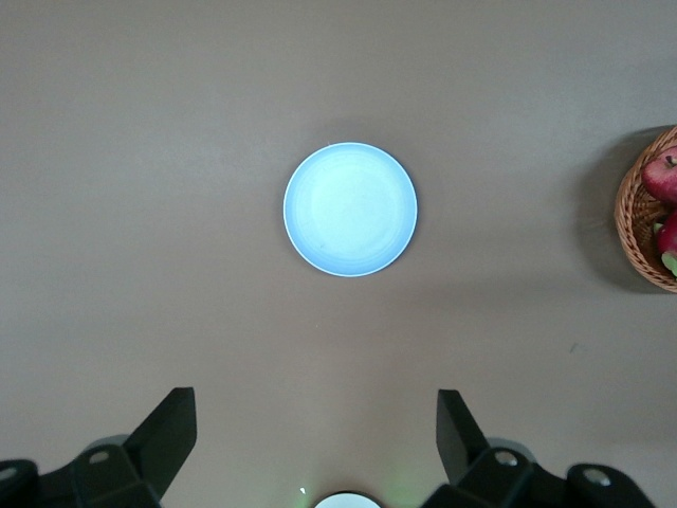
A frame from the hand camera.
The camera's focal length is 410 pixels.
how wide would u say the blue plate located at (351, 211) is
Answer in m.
Around 0.198 metres.
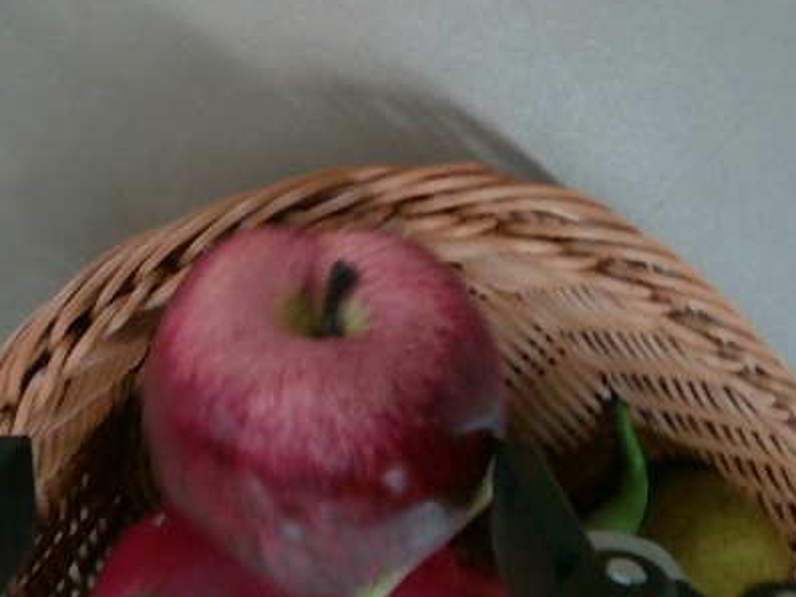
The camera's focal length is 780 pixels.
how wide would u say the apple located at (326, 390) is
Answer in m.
Around 0.070 metres.
